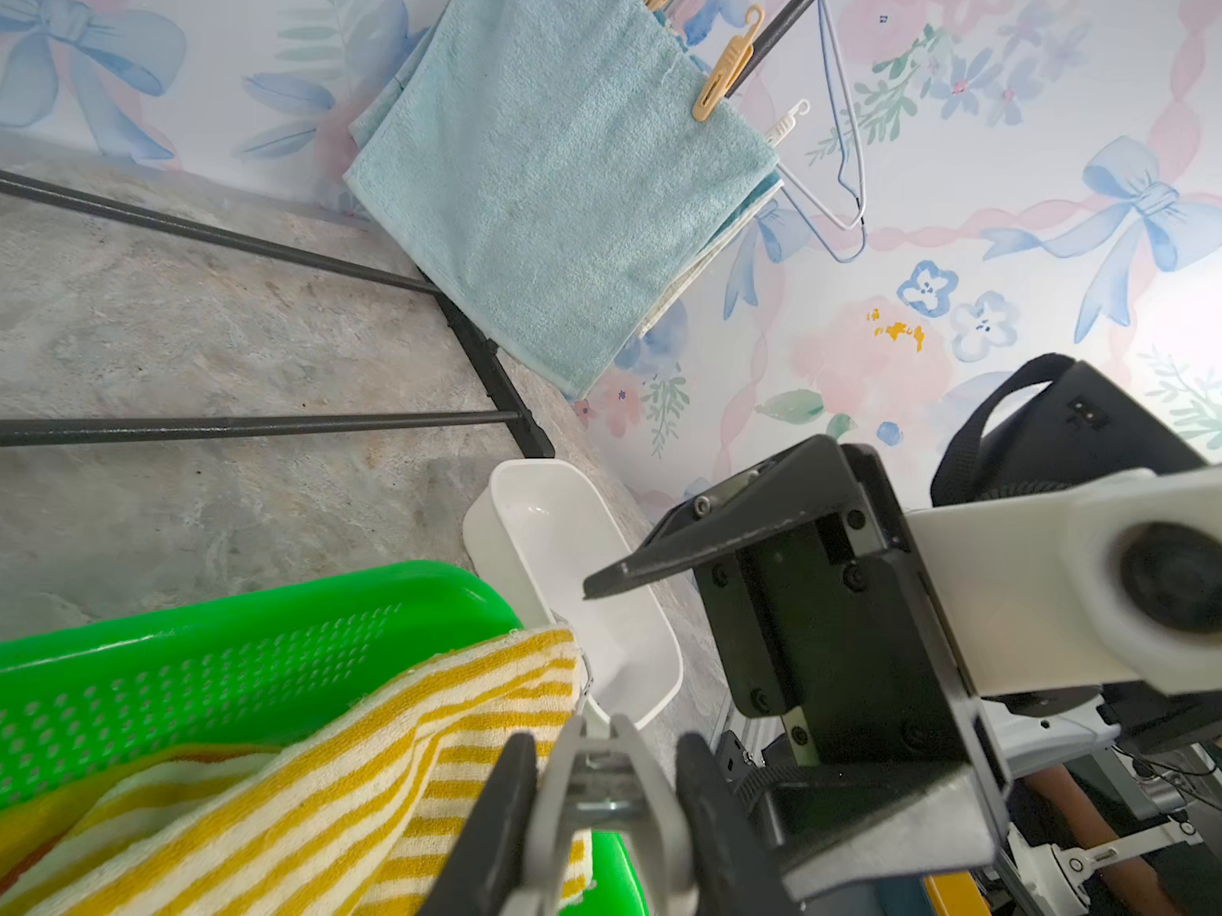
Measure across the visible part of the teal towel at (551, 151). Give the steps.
Physical span ≈ 29.4 cm
Edge pixels: (429, 36), (678, 272)
Apparent span = √((678 - 429)² + (272 - 36)²) = 343 px
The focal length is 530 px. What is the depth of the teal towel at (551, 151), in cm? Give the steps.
Distance from the camera = focal length · physical span / apparent span = 530 · 29.4 / 343 = 45.4 cm
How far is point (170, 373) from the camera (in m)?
0.36
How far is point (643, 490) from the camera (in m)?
0.85
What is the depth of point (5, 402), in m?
0.29
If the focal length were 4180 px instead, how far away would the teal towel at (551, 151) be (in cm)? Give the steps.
Distance from the camera = focal length · physical span / apparent span = 4180 · 29.4 / 343 = 358.3 cm
